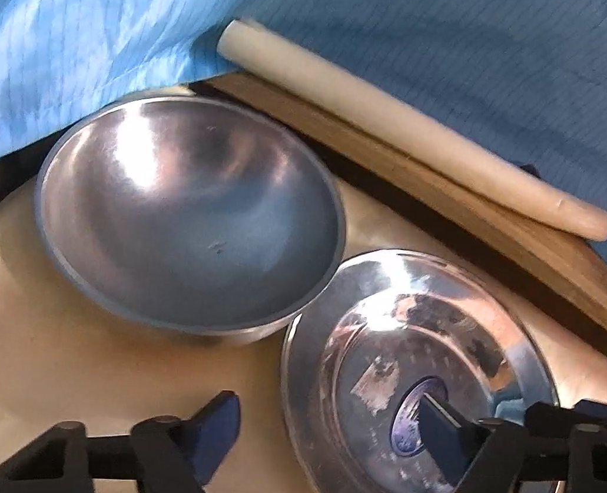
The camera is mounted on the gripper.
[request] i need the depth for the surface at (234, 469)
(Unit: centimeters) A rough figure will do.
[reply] About 15 cm
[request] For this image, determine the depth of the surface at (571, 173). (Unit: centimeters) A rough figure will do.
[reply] About 24 cm
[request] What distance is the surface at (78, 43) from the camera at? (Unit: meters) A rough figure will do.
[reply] About 0.14 m
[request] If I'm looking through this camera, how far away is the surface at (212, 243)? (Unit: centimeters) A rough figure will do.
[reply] About 19 cm
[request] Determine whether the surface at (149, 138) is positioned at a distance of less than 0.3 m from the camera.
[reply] Yes
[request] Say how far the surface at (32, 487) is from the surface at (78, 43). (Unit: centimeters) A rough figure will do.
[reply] About 15 cm
